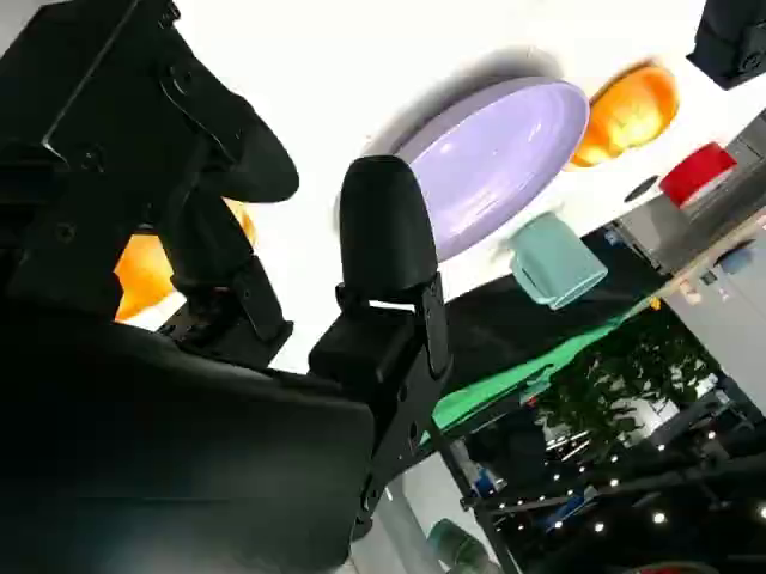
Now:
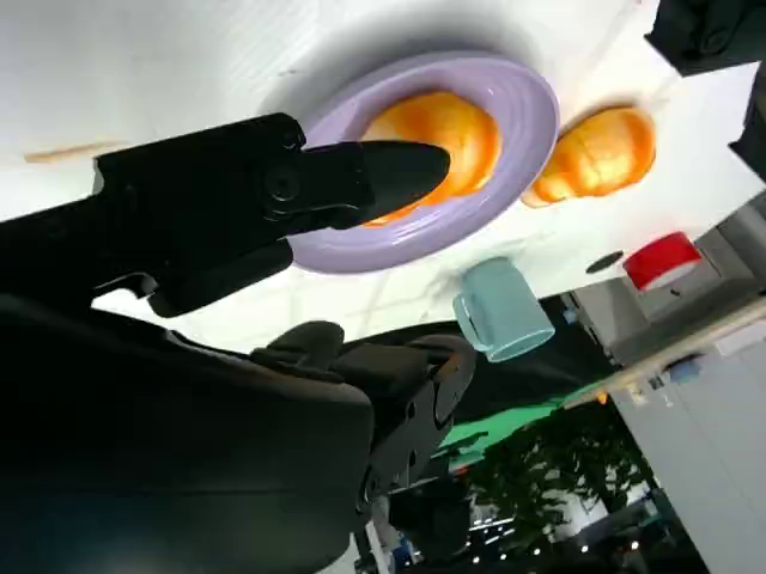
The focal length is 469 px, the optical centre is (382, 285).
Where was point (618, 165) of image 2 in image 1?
[646, 124]
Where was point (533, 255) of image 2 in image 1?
[573, 203]
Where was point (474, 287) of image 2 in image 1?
[524, 244]
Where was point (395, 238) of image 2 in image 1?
[459, 228]
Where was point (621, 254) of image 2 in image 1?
[657, 177]
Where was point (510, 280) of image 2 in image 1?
[555, 230]
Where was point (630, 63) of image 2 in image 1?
[643, 36]
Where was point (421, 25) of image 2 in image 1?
[466, 72]
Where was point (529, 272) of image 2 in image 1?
[570, 216]
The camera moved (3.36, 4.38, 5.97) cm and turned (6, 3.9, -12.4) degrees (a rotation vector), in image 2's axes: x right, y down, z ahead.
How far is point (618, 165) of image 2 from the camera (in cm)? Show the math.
Same point in image 1: (646, 124)
Lens distortion: small
With the camera's turn undone = (646, 124) rotated by (-6, -3.9, 12.4) degrees = (621, 234)
Shift in y = 234 − 165 = 69 px
Pixels from centre = 234 − 285 = -51 px
Depth = (focal length × move down − pixels from centre × move ahead) ÷ shift = (469 × 4.38 − (-51) × 5.97) ÷ 69 = (2054.22 − (-304.47)) ÷ 69 = 2358.69 ÷ 69 = 34.2 cm
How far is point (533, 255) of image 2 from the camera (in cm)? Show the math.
Same point in image 1: (573, 203)
Lens distortion: small
With the camera's turn undone = (573, 203) rotated by (-6, -3.9, 12.4) degrees = (543, 292)
Shift in y = 292 − 255 = 37 px
Pixels from centre = 292 − 285 = 7 px
Depth = (focal length × move down − pixels from centre × move ahead) ÷ shift = (469 × 4.38 − 7 × 5.97) ÷ 37 = (2054.22 − 41.79) ÷ 37 = 2012.43 ÷ 37 = 54.4 cm
